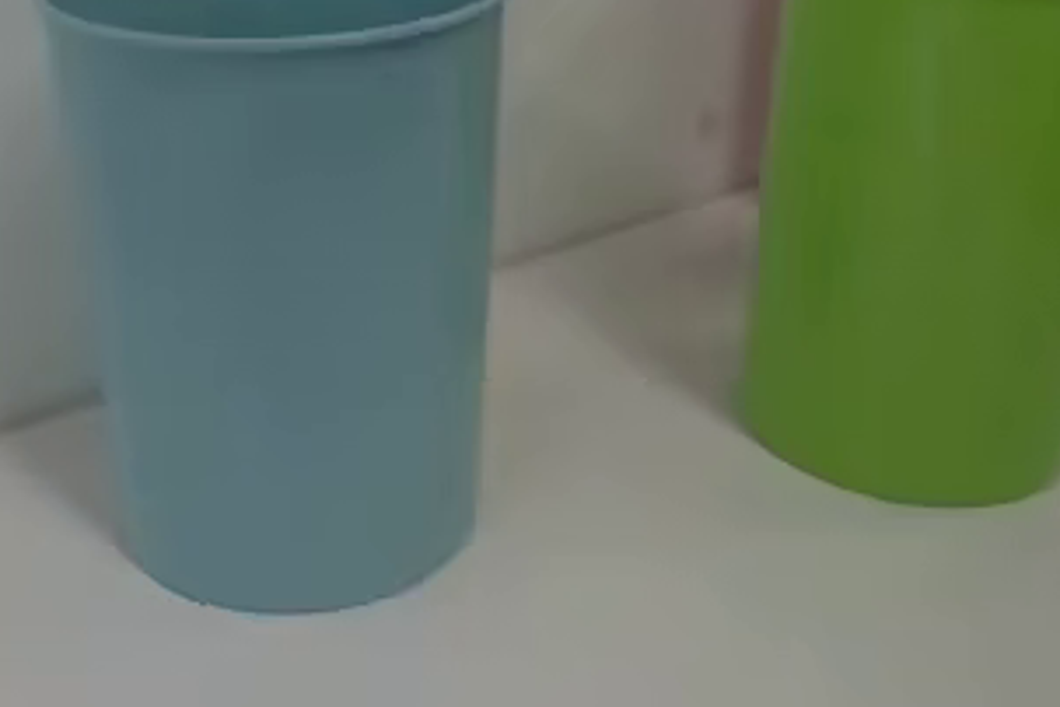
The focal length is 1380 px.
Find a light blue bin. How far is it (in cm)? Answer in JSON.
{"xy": [274, 278], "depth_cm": 44.4}
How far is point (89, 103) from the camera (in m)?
0.433
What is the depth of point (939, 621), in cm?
50.4
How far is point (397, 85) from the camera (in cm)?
41.7
